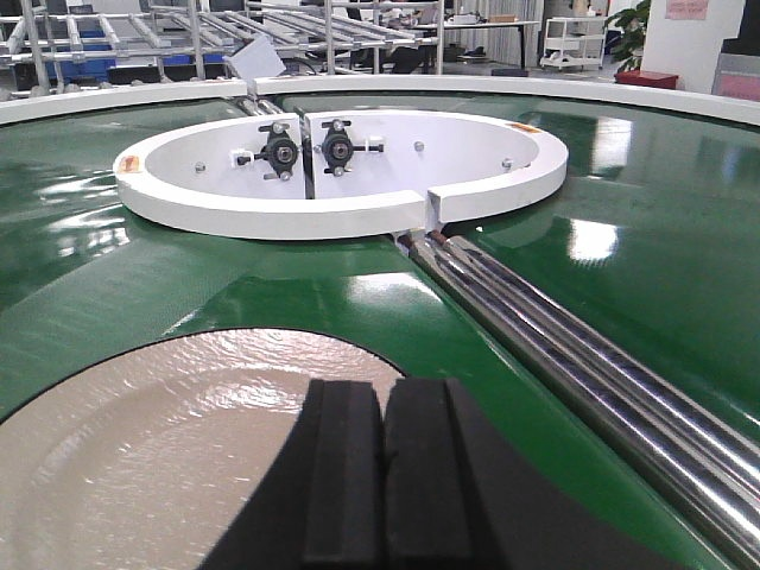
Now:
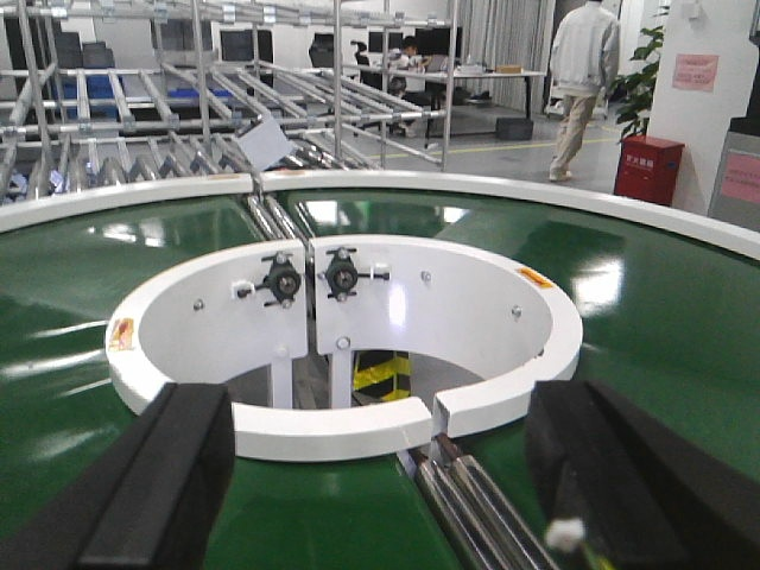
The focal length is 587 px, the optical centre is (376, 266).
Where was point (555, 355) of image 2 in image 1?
[540, 166]
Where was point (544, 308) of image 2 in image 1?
[532, 144]
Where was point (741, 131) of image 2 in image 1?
[732, 51]
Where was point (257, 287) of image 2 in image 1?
[255, 157]
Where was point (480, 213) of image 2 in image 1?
[472, 104]
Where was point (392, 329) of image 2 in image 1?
hidden
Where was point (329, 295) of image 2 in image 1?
[326, 170]
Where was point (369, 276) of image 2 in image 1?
[365, 148]
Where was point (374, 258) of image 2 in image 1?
[368, 131]
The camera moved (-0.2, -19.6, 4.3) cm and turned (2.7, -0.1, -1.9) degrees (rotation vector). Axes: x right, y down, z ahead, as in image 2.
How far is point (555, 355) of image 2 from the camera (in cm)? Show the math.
Same point in image 1: (540, 166)
Lens distortion: small
Corrected for the turn = (540, 166) rotated by (-2.7, 0.1, 1.9) degrees = (543, 200)
Parallax in y = 200 - 355 = -155 px
Pixels from centre = 200 - 266 = -66 px
Depth = (focal length × move down - pixels from centre × move ahead) / parallax = (587 × (-19.6) - (-66) × 4.3) / (-155) = (-11505.2 - (-283.8)) / (-155) = -11221.4 / (-155) = 72.4 cm
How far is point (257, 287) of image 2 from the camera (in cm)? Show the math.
Same point in image 1: (255, 157)
Lens distortion: small
Corrected for the turn = (255, 157) rotated by (-2.7, 0.1, 1.9) degrees = (260, 182)
Parallax in y = 182 - 287 = -105 px
Pixels from centre = 182 - 266 = -84 px
Depth = (focal length × move down - pixels from centre × move ahead) / parallax = (587 × (-19.6) - (-84) × 4.3) / (-105) = (-11505.2 - (-361.2)) / (-105) = -11144 / (-105) = 106.1 cm
